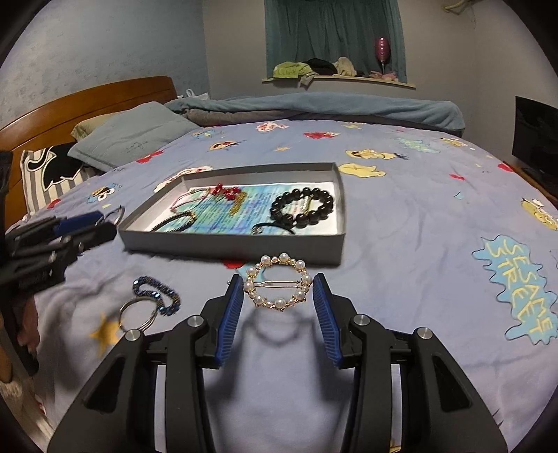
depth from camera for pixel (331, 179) approximately 0.337 meters
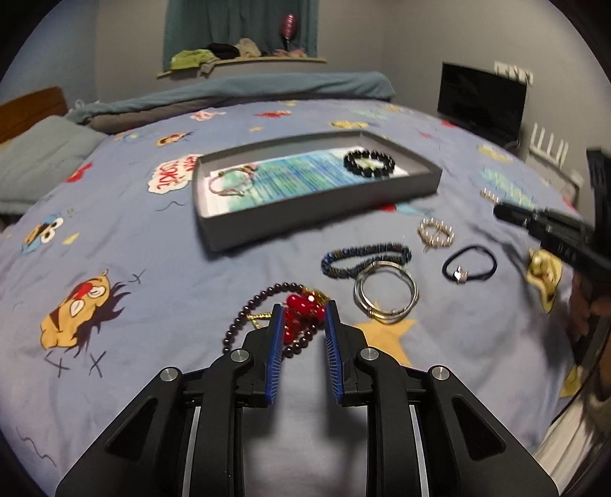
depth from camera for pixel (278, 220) approximately 0.204 meters
